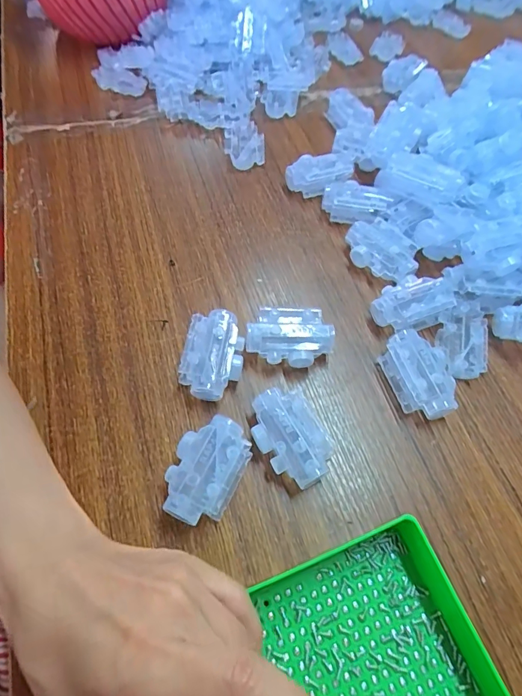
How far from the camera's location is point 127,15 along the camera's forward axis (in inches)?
20.61

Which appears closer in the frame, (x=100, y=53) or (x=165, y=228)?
(x=165, y=228)

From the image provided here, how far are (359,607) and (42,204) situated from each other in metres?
0.436

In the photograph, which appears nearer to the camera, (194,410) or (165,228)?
(194,410)

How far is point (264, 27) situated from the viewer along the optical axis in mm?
501

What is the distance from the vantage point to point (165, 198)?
1.370ft

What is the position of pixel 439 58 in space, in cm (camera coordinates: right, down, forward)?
(29.5, -47.7, 67.0)

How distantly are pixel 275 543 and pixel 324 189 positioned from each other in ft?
1.075

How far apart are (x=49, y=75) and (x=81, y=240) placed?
1.187 ft

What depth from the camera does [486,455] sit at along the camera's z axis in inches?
12.02

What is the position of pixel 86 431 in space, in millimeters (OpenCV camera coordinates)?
(-128, 61, 298)

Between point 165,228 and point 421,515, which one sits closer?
point 421,515

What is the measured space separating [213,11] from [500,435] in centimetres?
56.7

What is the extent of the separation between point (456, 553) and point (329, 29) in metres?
0.687

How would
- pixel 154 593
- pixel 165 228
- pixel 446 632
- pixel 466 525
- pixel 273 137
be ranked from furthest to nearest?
pixel 273 137, pixel 165 228, pixel 466 525, pixel 446 632, pixel 154 593

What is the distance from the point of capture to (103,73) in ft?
1.565

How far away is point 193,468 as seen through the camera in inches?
10.37

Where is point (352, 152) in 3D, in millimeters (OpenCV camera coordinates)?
(101, -216, 451)

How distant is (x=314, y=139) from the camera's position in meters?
0.515

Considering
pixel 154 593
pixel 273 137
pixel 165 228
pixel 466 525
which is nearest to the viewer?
pixel 154 593

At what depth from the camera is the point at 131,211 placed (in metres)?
0.401

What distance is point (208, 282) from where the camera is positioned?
370mm

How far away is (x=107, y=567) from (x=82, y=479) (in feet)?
0.340
